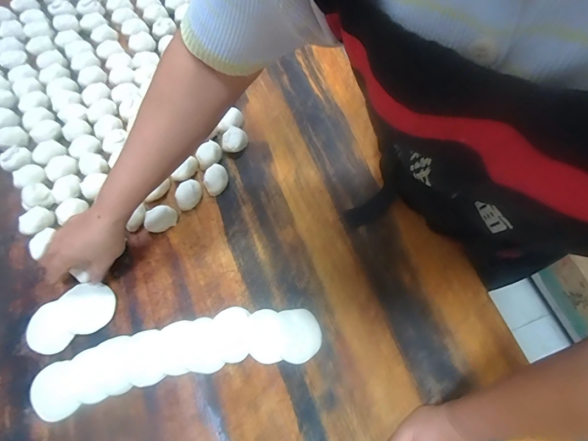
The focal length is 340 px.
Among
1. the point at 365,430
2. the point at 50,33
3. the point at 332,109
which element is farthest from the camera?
the point at 50,33

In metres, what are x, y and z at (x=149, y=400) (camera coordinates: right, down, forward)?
(-0.188, 0.234, 0.441)

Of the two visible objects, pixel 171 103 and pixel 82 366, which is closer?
pixel 171 103

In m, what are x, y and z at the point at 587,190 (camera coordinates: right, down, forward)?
(0.163, -0.016, 0.187)

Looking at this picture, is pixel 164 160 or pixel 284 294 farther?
pixel 284 294

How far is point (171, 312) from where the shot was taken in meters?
0.49

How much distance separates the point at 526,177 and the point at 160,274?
46.8 cm

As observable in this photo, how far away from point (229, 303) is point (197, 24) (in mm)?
347

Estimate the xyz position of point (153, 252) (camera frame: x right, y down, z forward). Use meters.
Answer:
(-0.216, 0.050, 0.523)

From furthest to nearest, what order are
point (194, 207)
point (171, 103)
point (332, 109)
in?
1. point (332, 109)
2. point (194, 207)
3. point (171, 103)

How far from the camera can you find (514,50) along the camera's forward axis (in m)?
0.17

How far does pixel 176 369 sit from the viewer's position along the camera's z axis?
1.486ft

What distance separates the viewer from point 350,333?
475 millimetres

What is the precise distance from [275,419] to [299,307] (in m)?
0.14

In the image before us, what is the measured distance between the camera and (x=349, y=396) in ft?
1.46

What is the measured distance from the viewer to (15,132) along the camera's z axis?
0.60 meters

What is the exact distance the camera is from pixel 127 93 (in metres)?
0.62

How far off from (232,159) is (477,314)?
0.45 meters

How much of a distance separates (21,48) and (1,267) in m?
0.45

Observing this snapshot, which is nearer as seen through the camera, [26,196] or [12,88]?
[26,196]

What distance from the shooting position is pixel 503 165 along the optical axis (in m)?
0.22

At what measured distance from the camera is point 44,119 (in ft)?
1.99
